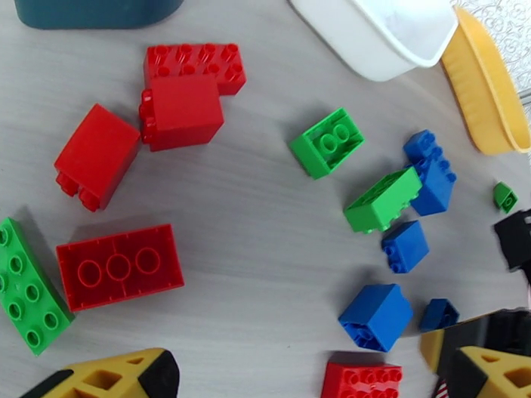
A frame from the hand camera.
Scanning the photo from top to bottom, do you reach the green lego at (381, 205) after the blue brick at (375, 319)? no
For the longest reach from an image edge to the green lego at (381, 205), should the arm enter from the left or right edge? left
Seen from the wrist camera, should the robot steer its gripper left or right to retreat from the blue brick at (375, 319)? left
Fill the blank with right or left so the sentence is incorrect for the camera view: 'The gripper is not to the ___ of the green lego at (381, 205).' left
